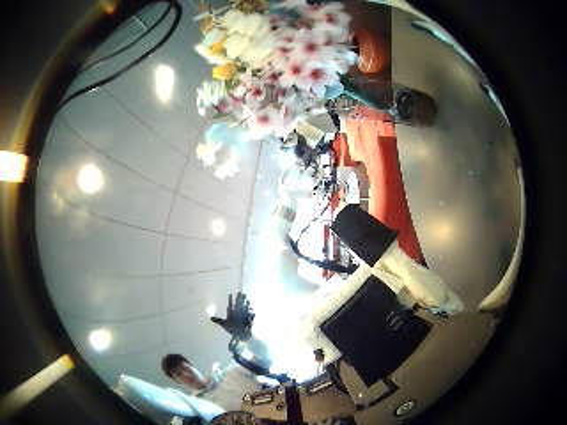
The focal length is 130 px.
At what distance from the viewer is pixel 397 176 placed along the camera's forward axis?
2.348 ft

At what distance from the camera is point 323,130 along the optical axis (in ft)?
0.976

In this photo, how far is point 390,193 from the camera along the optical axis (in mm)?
750

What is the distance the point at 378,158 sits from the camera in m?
0.814

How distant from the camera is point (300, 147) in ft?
1.133

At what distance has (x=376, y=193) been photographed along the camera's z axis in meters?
0.897
